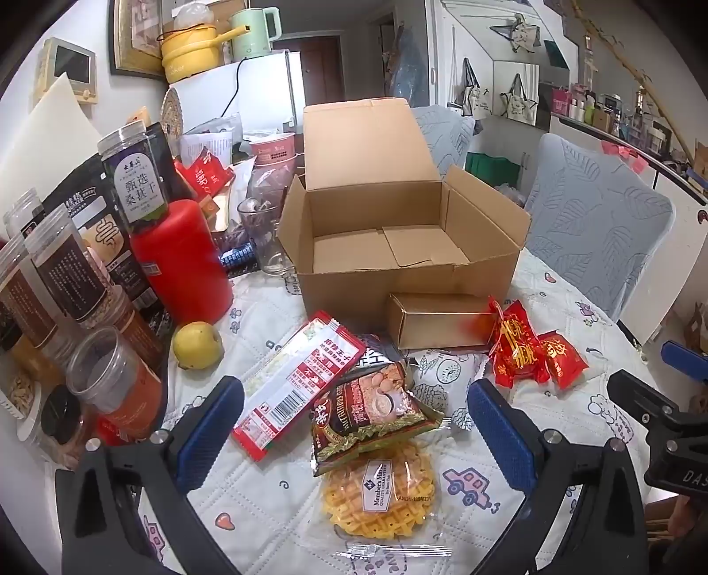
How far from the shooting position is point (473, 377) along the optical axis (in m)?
0.217

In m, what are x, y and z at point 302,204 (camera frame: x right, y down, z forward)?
(-0.068, -0.128, 0.346)

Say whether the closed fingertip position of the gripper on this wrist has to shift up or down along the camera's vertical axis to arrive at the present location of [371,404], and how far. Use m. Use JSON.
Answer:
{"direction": "down", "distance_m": 0.035}

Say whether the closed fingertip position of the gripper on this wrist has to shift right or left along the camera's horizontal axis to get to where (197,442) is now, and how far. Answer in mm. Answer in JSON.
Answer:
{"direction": "left", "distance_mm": 47}

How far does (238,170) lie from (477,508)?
0.591 meters

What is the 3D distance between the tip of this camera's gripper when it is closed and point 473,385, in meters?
0.058

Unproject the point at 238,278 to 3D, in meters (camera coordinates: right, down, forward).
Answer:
(-0.176, -0.032, 0.394)

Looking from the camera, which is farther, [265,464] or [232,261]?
[232,261]

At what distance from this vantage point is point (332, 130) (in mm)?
445

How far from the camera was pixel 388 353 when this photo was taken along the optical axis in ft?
0.767

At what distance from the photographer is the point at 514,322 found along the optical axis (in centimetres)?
24.3

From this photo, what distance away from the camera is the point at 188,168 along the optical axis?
473mm

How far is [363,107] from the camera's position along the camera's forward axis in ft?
1.526

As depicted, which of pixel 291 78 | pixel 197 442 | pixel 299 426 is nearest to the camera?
pixel 197 442

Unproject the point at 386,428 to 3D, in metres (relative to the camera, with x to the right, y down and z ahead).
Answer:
(0.021, 0.082, 0.157)

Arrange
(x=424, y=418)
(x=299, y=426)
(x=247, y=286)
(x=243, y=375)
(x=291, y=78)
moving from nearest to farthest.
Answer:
(x=424, y=418) → (x=299, y=426) → (x=243, y=375) → (x=247, y=286) → (x=291, y=78)

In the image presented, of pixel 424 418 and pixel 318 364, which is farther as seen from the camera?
pixel 318 364

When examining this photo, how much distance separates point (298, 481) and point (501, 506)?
0.166 metres

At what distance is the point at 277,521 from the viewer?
0.153 meters

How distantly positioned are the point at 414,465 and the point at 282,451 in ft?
0.363

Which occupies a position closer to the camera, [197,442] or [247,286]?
[197,442]

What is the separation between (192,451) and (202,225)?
0.285 metres

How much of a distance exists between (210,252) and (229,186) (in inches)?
8.58

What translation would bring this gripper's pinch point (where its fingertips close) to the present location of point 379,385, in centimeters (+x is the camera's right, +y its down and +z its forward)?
(1.9, 2.5, 5.2)

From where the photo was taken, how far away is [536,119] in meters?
1.686

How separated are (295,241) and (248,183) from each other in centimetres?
23.3

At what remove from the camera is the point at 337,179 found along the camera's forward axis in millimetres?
414
